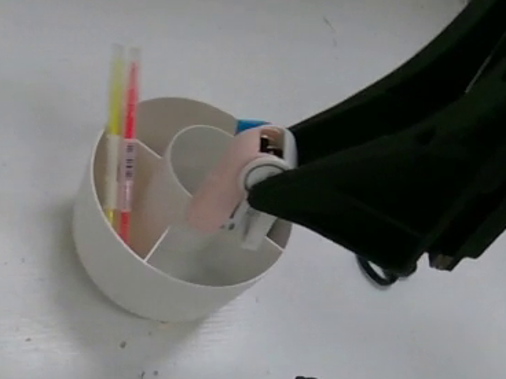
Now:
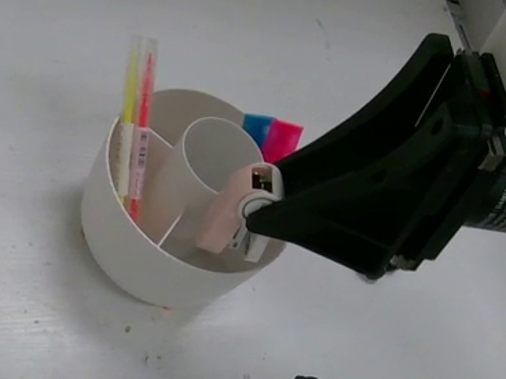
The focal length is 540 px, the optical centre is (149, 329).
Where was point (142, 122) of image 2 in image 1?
[128, 134]
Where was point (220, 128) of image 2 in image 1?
[209, 136]
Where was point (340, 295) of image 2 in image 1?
[348, 304]
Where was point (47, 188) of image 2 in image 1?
[40, 203]
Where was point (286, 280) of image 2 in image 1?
[291, 290]
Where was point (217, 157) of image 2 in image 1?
[209, 166]
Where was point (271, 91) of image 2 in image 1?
[274, 95]
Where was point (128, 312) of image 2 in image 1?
[124, 327]
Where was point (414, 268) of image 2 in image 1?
moved
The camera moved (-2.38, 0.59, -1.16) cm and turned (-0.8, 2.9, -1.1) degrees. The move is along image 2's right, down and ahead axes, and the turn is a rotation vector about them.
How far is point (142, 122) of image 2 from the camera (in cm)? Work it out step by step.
In image 1: (128, 134)
Lens distortion: small
Corrected for the turn = (128, 134) rotated by (0.8, -2.9, 1.1) degrees = (104, 124)
Disparity in x = 104 - 142 = -38 px
Pixels from centre = 104 - 149 = -45 px
Depth = (focal length × move right - pixels from centre × move ahead) / disparity = (540 × (-2.38) - (-45) × (-1.16)) / (-38) = (-1285.2 - 52.2) / (-38) = -1337.4 / (-38) = 35.2 cm
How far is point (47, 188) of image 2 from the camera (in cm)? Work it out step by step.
In image 1: (40, 203)
Lens distortion: small
Corrected for the turn = (40, 203) rotated by (0.8, -2.9, 1.1) degrees = (13, 191)
Disparity in x = 13 - 47 = -34 px
Pixels from centre = 13 - 149 = -136 px
Depth = (focal length × move right - pixels from centre × move ahead) / disparity = (540 × (-2.38) - (-136) × (-1.16)) / (-34) = (-1285.2 - 157.76) / (-34) = -1442.96 / (-34) = 42.4 cm
